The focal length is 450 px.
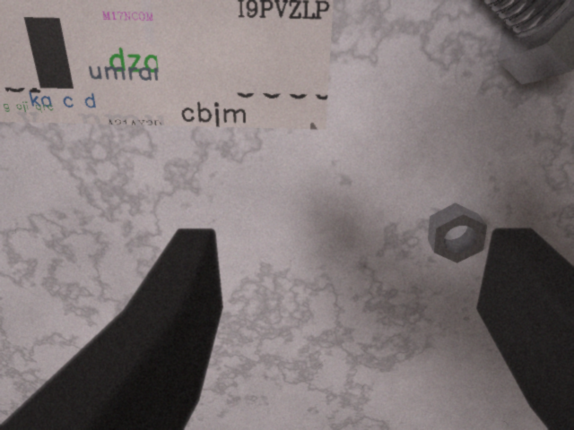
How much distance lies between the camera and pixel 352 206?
0.599 feet

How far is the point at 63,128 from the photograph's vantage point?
0.559 ft

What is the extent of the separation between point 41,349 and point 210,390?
0.280 feet

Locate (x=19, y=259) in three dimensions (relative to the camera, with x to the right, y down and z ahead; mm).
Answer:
(-117, 19, 199)

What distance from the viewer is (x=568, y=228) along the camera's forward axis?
0.185 meters

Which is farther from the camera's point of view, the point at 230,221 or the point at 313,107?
the point at 230,221

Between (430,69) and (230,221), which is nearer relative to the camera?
(430,69)

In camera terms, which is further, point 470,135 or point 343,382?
point 343,382

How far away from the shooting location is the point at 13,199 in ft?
0.607

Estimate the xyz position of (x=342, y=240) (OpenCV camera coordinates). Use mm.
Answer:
(23, 11, 190)

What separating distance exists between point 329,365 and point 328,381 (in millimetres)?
11

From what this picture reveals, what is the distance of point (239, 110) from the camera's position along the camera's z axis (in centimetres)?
16.5

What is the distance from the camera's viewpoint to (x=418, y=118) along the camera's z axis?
0.165 metres

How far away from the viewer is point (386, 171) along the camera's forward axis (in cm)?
17.5

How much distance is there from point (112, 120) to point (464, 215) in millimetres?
136

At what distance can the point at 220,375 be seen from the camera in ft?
0.751

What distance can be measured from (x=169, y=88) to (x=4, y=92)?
60 mm
